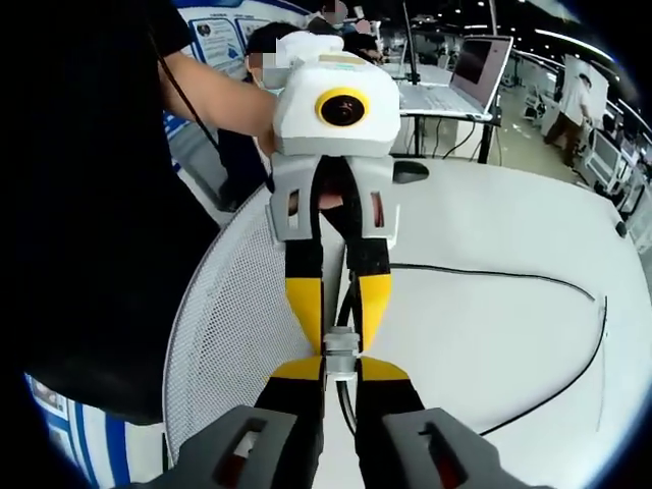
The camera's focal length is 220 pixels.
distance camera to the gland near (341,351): 0.107 meters
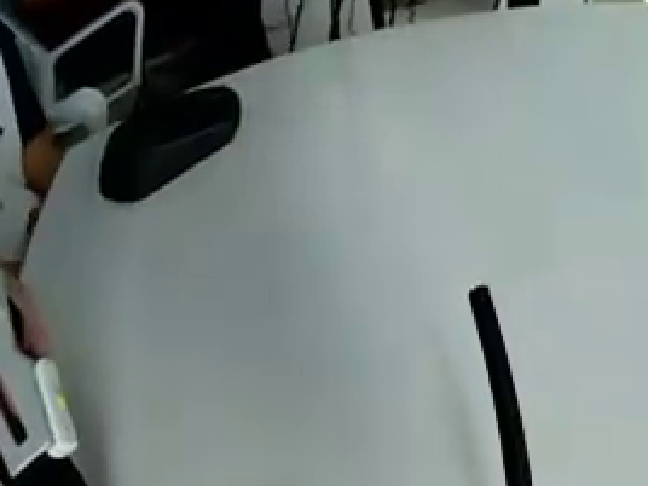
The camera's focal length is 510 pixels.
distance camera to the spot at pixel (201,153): 0.297 meters
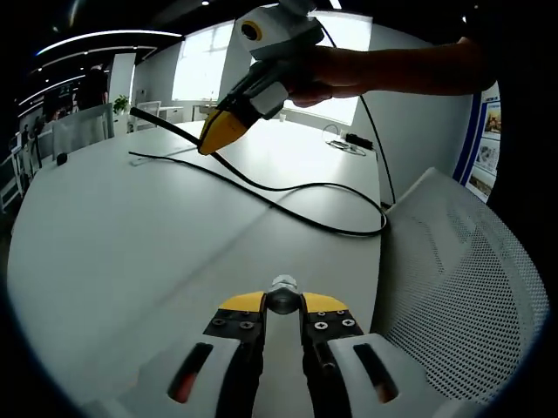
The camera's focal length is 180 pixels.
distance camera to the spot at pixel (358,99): 1.920 meters
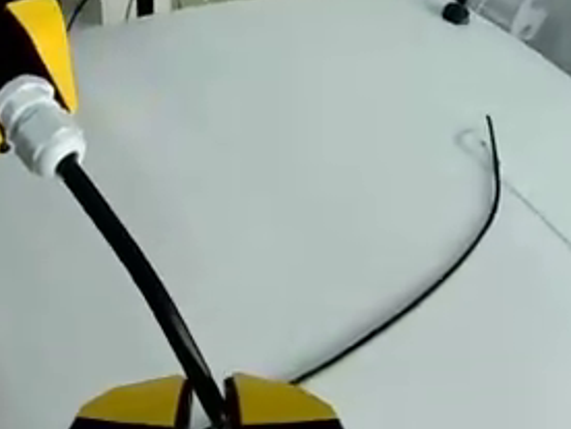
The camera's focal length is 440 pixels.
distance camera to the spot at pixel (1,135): 0.109 meters
